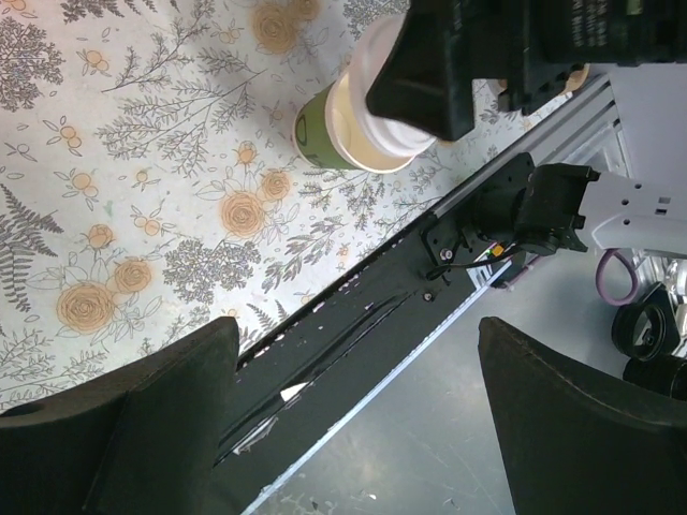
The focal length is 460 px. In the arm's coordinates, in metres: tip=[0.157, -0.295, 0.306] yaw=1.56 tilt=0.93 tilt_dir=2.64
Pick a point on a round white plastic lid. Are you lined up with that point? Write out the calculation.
Round white plastic lid: at (397, 138)
Going straight down, the gripper lands at: (180, 258)
Error right in the picture ≈ 0.107 m
Error up in the picture ≈ 0.086 m
Picture right, in the arm's axes = (cos(yaw), sin(yaw)) = (cos(1.56), sin(1.56)) = (0.011, 1.000)
Picture up, in the arm's axes = (-sin(yaw), cos(yaw)) = (-1.000, 0.011)
Move = error right × picture right + error up × picture up = 0.107 × (0.011, 1.000) + 0.086 × (-1.000, 0.011) = (-0.085, 0.108) m
New position = tip + move = (0.157, -0.295) + (-0.085, 0.108) = (0.072, -0.187) m
Length of the move = √((-0.085)² + 0.108²) = 0.137 m
Lined up (within 0.02 m)? 0.137 ≥ 0.02, so no
